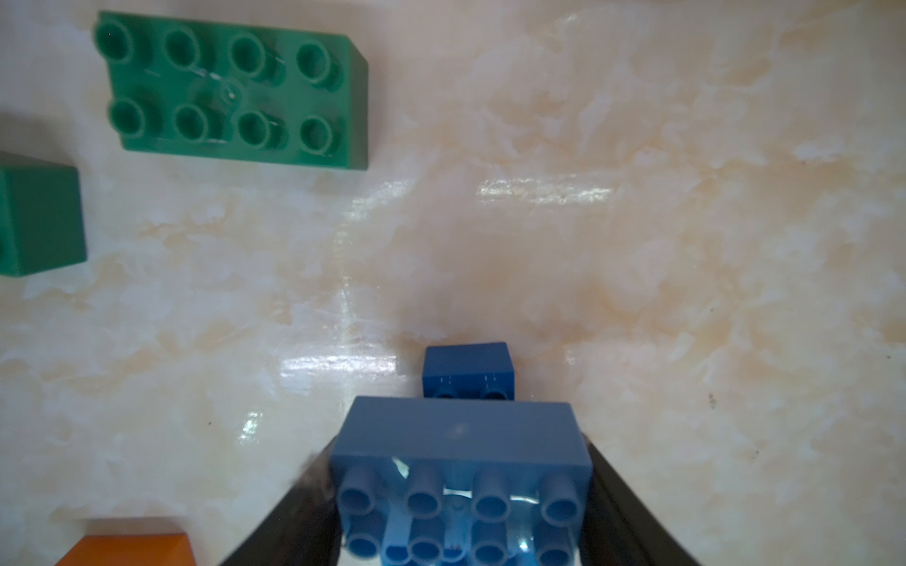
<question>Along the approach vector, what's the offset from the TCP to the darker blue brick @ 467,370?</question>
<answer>2.0 centimetres along the approach axis.</answer>
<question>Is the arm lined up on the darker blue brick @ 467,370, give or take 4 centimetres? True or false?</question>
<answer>True.</answer>
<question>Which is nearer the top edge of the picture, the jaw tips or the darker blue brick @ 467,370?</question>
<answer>The darker blue brick @ 467,370 is closer to the top edge than the jaw tips.</answer>
